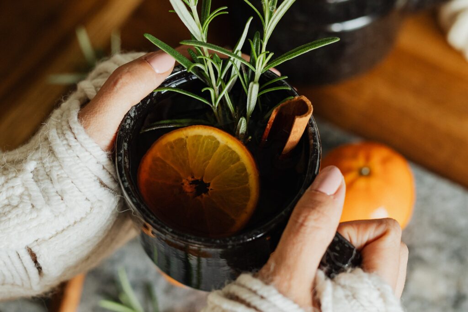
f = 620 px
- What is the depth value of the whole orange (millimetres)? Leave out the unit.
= 371
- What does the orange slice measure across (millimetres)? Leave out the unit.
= 53
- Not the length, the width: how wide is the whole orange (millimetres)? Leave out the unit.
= 61
